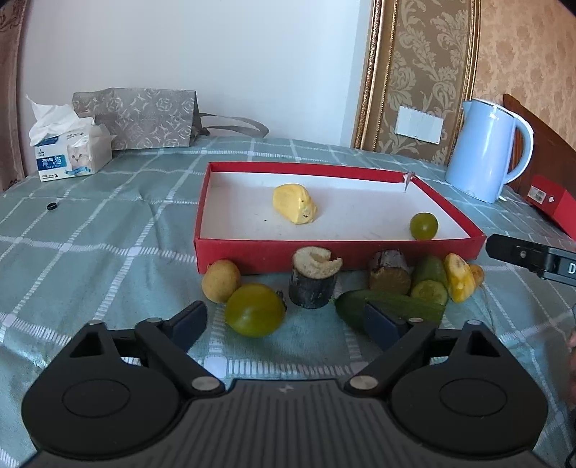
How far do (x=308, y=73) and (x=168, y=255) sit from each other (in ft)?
2.366

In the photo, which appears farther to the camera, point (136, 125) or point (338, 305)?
point (136, 125)

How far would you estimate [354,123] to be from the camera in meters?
0.710

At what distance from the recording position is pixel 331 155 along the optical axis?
0.568 meters

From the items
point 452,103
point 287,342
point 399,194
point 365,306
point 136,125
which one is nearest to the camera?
point 365,306

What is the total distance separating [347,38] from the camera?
641mm

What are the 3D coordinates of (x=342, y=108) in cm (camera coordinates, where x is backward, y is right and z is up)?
(-76.4, 18.2, 41.5)

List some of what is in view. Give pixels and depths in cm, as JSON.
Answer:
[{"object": "green tomato", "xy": [255, 310], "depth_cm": 15.2}, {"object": "red tray", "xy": [338, 248], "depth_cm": 21.1}, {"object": "checked tablecloth", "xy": [90, 230], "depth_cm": 23.7}]

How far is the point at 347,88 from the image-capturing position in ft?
2.393

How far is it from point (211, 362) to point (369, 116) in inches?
29.59

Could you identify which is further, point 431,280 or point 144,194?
point 144,194

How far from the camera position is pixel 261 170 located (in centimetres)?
36.0

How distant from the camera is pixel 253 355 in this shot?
15.3 centimetres

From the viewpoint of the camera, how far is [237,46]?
63.3 cm

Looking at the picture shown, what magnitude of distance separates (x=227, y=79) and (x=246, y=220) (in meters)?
0.621

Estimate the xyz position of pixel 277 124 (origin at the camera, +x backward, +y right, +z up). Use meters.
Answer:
(-0.777, -0.024, 0.355)

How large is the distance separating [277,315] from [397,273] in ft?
0.329

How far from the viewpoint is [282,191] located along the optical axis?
28.9 cm
